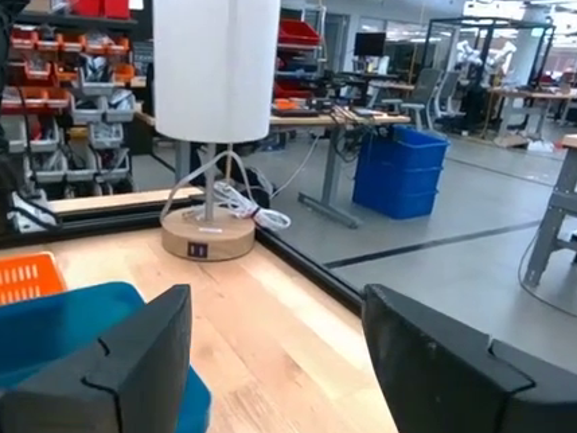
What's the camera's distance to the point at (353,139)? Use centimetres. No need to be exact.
approx. 365 centimetres

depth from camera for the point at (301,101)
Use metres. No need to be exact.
approx. 3.08 metres

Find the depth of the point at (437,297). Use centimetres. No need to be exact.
approx. 239 centimetres

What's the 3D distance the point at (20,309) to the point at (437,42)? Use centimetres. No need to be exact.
approx. 611 centimetres

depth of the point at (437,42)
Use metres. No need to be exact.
approx. 5.65 metres

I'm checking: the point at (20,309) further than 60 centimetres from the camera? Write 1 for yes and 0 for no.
0

